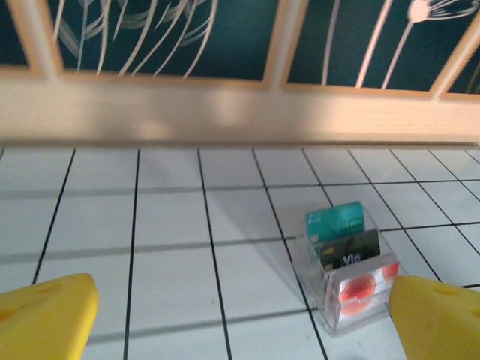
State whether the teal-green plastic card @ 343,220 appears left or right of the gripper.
With respect to the fingers, the teal-green plastic card @ 343,220 is located on the right.
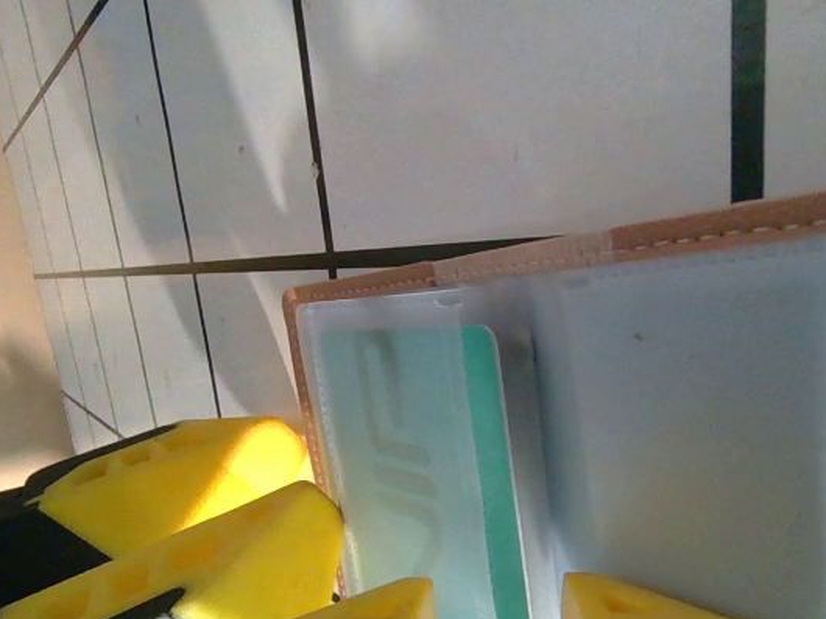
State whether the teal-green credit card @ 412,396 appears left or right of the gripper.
With respect to the fingers, the teal-green credit card @ 412,396 is located on the left.
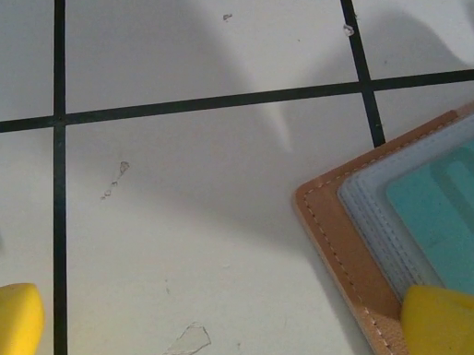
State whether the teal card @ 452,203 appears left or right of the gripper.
With respect to the fingers, the teal card @ 452,203 is located on the right.
